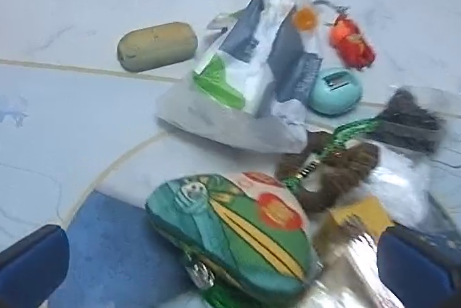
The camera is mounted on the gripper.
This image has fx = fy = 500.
> If the orange toy were shoved straight toward the green pouch, which way would it slide in the camera's view, left or right?
left
> Between the orange toy and the green pouch, which has the larger pixel column number, counting from the image's left edge: the orange toy or the green pouch?
the orange toy
> If a portrait-mode effect kept the foreground crisp and blurred the background, which of the green pouch or the orange toy would end up blurrier?
the orange toy
> With focus locked on the orange toy, does the green pouch sit behind the focus or in front of the focus?
in front of the focus
> In a selfie-style mirrored version of this photo, is the teal case seen at <334, 91> on the right side?
no
